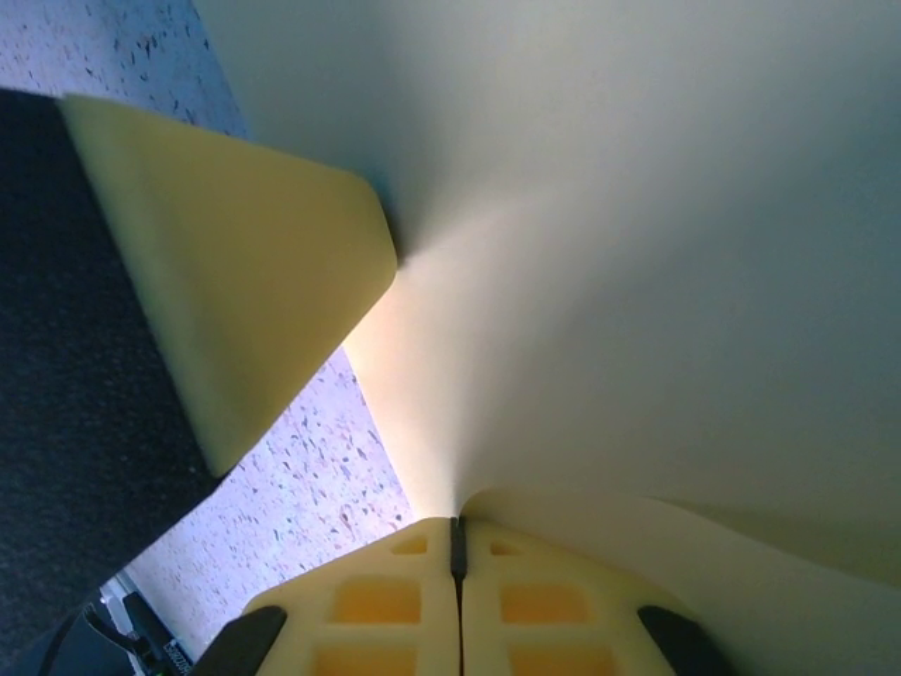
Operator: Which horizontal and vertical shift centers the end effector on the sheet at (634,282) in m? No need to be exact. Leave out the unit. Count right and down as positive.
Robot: (0.02, -0.05)
